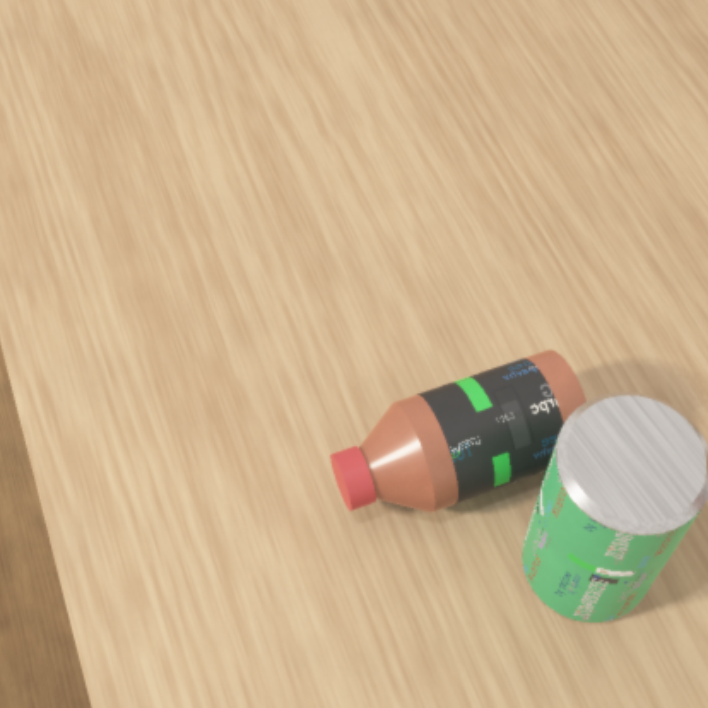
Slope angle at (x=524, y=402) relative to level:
10 degrees
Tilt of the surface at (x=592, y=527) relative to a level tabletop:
89 degrees
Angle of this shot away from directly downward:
32 degrees
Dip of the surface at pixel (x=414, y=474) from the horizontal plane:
53 degrees
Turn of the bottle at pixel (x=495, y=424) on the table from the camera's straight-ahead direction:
70 degrees
